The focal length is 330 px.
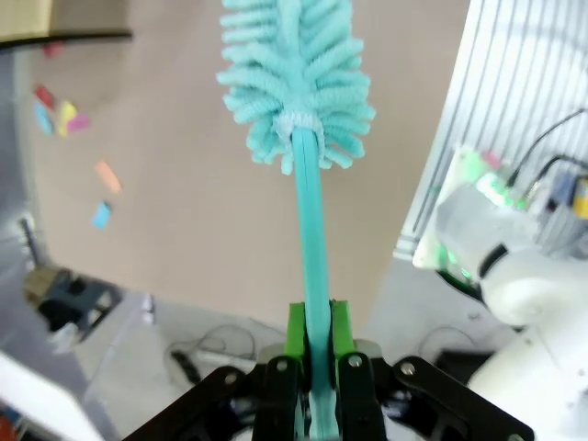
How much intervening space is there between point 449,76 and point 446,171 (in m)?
0.21

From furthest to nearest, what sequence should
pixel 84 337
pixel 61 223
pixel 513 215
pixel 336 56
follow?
pixel 84 337, pixel 61 223, pixel 513 215, pixel 336 56

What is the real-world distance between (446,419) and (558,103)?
2.057 feet

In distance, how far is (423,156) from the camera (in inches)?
15.48

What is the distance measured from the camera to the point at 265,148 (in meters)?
0.14

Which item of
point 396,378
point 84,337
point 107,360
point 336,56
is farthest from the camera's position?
point 84,337

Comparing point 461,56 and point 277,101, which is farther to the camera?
point 461,56

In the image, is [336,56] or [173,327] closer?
[336,56]

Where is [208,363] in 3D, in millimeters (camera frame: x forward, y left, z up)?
(1929, 566, -866)

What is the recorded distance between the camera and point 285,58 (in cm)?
12.4

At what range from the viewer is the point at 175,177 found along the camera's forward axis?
1.410 ft

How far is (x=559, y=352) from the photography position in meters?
0.23

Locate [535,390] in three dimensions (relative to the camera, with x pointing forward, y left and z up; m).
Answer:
(0.237, -0.232, -0.161)

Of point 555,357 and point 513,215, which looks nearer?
point 555,357

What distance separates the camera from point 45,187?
450mm

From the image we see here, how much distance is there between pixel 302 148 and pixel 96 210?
467 mm

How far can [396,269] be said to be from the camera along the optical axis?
147.8cm

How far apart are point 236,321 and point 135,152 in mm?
1454

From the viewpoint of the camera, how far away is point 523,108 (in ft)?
1.51

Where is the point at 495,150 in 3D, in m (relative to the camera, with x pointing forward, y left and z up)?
(0.499, -0.343, 0.131)

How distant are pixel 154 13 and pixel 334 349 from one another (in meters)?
0.41

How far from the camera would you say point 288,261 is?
48.3 centimetres

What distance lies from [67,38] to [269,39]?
0.41 m
